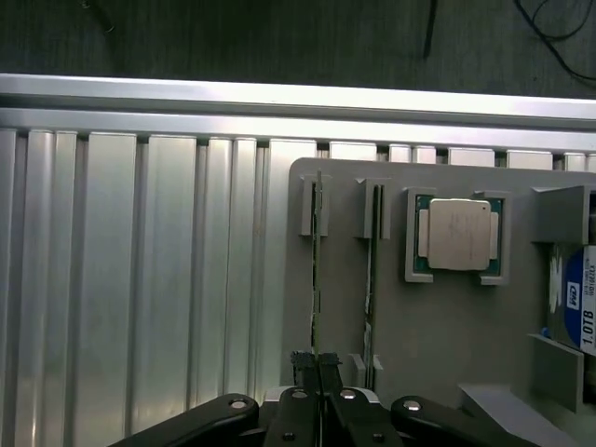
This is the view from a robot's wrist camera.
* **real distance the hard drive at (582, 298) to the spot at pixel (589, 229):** 39 mm.
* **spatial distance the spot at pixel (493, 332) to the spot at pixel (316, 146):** 167 mm.
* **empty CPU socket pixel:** No empty CPU socket in this image.
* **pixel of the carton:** Can't see any carton.
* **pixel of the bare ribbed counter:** (141, 280)
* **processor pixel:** (458, 234)
